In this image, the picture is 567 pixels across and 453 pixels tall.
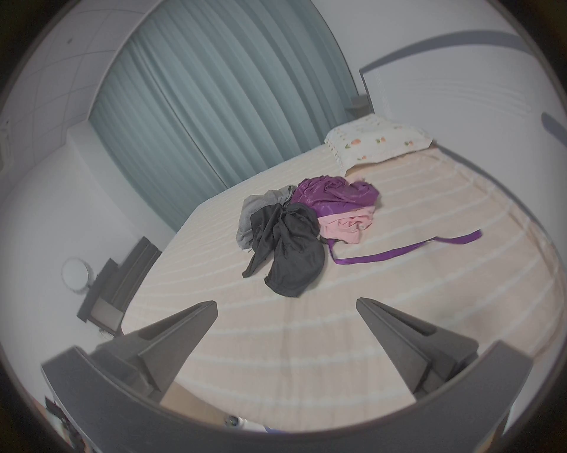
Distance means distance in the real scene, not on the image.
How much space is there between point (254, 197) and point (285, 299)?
0.394 m

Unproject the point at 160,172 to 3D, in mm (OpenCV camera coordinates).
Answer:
(-1712, -755, 1711)

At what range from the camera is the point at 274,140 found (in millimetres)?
1402

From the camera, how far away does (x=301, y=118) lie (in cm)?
124.9

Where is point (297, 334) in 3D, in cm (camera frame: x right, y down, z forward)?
(2.9, 22.1, 27.4)

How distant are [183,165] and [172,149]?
0.820ft

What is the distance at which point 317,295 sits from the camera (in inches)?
12.58

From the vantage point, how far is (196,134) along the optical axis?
54.14 inches

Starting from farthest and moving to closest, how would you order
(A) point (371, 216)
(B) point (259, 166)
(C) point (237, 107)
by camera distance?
(B) point (259, 166) > (C) point (237, 107) > (A) point (371, 216)

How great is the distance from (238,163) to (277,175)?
0.791 metres

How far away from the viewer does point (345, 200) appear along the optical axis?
40.4cm

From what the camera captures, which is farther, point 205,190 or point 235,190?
point 205,190

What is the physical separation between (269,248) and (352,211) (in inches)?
10.36

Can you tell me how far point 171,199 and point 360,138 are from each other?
8.239ft

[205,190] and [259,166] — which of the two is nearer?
[259,166]

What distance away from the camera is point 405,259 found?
26.9 cm

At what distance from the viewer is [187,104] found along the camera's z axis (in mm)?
1157

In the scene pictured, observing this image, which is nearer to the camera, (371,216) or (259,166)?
(371,216)

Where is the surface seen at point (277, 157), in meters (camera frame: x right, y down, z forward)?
(-0.057, -0.729, 1.517)

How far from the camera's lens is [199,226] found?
105.3 cm

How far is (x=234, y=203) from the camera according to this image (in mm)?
1043

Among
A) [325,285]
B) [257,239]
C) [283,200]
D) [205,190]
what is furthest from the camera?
[205,190]

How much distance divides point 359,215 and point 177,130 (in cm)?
200.0
